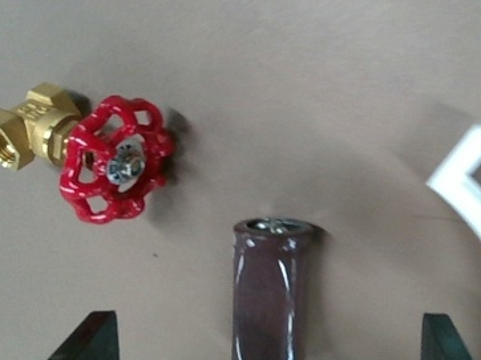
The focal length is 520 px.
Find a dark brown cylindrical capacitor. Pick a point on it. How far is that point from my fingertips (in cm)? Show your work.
Where the fingertips would meet: pixel (269, 340), depth ≈ 16.4 cm
Dark brown cylindrical capacitor: pixel (273, 246), depth ≈ 18.8 cm
Ahead = object depth - fingertip depth = 18.8 - 16.4 = 2.4 cm
Right of the fingertips ≈ 0.0 cm
Down from the fingertips ≈ -2.6 cm
Distance = sqrt(ahead^2 + right^2 + down^2) = sqrt(2.4^2 + 0.0^2 + (-2.6)^2) = 3.5 cm
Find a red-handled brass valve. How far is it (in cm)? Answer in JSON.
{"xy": [109, 153], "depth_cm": 18.3}
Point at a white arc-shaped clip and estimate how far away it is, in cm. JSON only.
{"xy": [452, 181], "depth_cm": 17.1}
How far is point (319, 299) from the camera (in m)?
0.207
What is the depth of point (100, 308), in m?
0.241
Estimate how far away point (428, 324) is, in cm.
14.2
